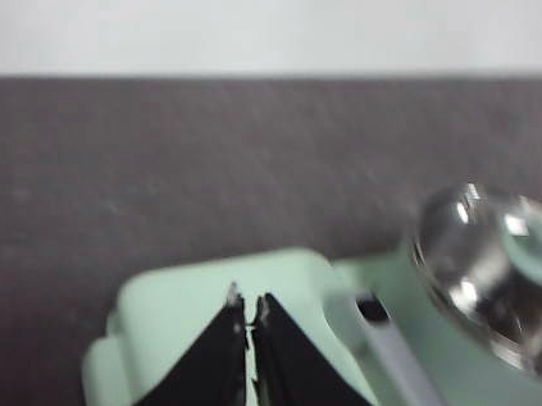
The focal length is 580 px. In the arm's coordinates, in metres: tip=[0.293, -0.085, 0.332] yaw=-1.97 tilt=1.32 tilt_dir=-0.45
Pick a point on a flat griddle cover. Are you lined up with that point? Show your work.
Flat griddle cover: pixel (185, 309)
Going straight down, the gripper lands: below the picture
Error right in the picture ~ -0.008 m
Error up in the picture ~ 0.176 m
Picture right, in the arm's axes = (cos(yaw), sin(yaw)) = (cos(-1.97), sin(-1.97)) = (-0.389, -0.921)
Picture up, in the arm's axes = (-sin(yaw), cos(yaw)) = (0.921, -0.389)
Move = error right * picture right + error up * picture up = -0.008 * (-0.389, -0.921) + 0.176 * (0.921, -0.389) = (0.165, -0.061) m
New position = tip + move = (0.293, -0.085) + (0.165, -0.061) = (0.458, -0.146) m
Length of the move = sqrt(0.165**2 + (-0.061)**2) = 0.176 m
Lined up (within 0.02 m)? 0.176 >= 0.02, so no
